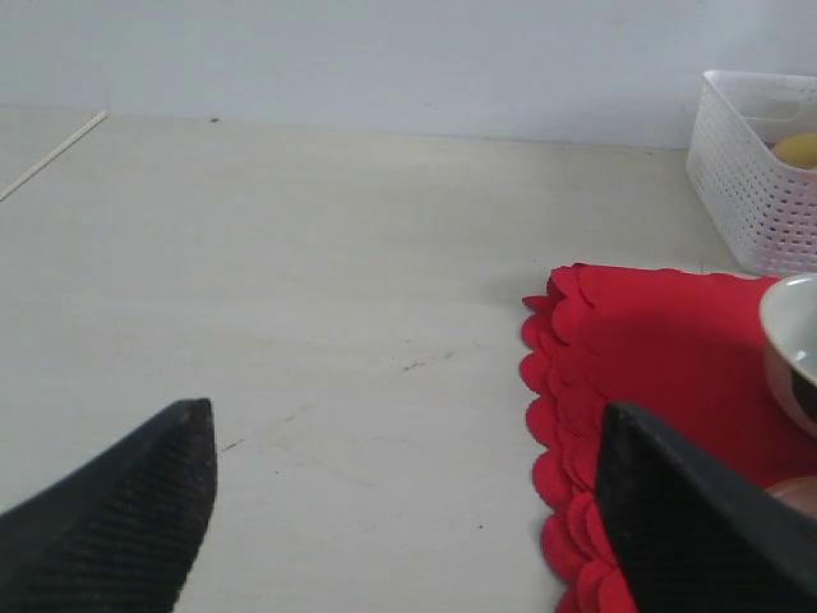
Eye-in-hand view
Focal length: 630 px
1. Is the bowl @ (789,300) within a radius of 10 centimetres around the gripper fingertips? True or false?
false
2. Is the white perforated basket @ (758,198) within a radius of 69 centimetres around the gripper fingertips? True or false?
true
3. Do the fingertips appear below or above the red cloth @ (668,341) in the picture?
below
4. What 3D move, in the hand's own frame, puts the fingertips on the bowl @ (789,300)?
right by 20.4 centimetres; down by 5.9 centimetres; forward by 21.5 centimetres
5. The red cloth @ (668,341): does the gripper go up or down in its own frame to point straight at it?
down
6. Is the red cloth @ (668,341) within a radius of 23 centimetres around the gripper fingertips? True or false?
false
